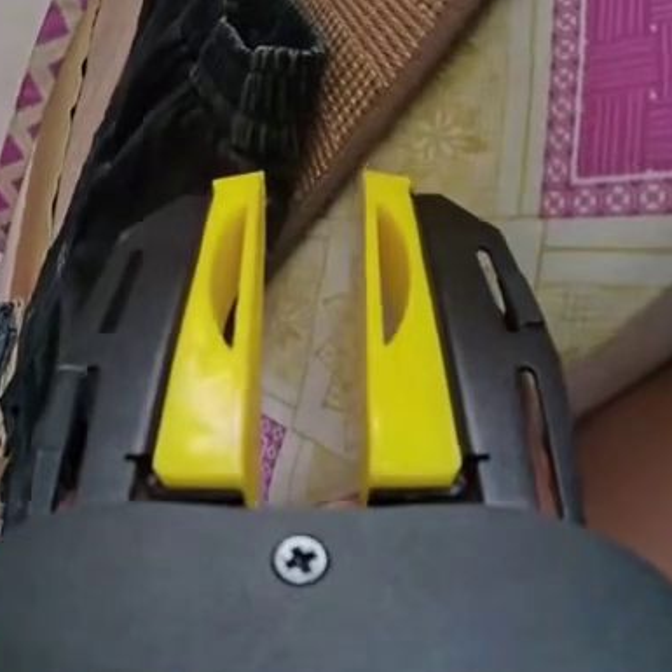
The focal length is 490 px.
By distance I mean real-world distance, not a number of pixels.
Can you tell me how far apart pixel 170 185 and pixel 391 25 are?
0.285m

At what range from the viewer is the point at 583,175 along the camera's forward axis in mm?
188

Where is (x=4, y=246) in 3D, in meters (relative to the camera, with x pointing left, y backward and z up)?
(2.687, -3.441, 0.570)

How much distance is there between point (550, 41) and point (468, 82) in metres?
0.050

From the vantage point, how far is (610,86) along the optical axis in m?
0.173

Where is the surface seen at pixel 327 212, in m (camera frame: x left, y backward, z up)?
(0.005, -0.315, 0.080)

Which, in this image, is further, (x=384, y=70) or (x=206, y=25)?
(x=206, y=25)

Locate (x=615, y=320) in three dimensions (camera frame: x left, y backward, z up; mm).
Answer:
(-116, -191, 1)

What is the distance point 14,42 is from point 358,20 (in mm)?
3005

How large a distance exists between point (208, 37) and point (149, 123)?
12.8 centimetres

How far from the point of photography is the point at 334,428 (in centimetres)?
30.6

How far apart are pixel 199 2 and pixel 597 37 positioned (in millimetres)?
436

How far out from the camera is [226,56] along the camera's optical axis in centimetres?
35.4

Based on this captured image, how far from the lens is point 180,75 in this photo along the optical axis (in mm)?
447

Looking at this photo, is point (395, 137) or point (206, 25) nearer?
point (395, 137)

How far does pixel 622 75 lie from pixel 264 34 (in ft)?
0.930

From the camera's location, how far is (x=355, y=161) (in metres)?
0.290

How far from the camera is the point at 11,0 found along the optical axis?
75.10 inches

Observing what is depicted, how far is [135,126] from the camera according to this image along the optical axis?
0.501 meters

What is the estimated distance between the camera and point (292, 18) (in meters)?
0.311
